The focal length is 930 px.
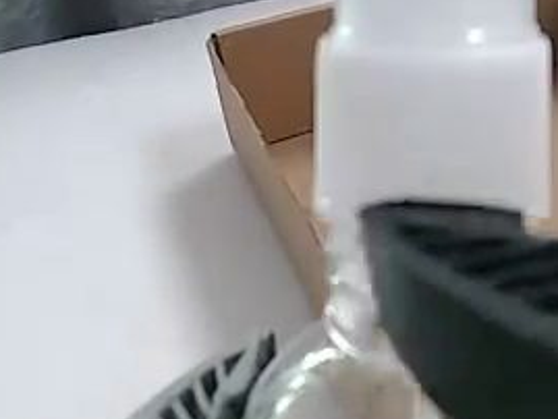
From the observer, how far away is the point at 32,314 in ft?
1.020

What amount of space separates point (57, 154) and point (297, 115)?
0.320 feet

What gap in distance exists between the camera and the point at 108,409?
0.275m

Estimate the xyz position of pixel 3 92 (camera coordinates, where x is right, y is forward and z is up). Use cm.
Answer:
(-12.0, 42.5, 5.2)

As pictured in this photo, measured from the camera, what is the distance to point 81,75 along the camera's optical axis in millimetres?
428

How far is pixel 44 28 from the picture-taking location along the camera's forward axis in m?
0.500

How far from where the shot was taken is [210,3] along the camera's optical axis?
464 mm

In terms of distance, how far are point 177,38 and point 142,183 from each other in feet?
0.369

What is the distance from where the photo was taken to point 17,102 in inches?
16.43

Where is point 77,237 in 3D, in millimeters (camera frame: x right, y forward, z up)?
(-70, 339, -10)

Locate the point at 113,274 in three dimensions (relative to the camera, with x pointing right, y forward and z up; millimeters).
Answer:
(-55, 321, -22)

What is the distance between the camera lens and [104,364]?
11.39 inches

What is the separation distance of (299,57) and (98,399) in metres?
0.144

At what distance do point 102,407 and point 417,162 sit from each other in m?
0.204

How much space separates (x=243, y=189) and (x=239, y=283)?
0.050 m

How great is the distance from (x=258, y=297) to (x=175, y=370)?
0.036m

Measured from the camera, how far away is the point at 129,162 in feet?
1.215

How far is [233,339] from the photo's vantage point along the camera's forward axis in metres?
0.290
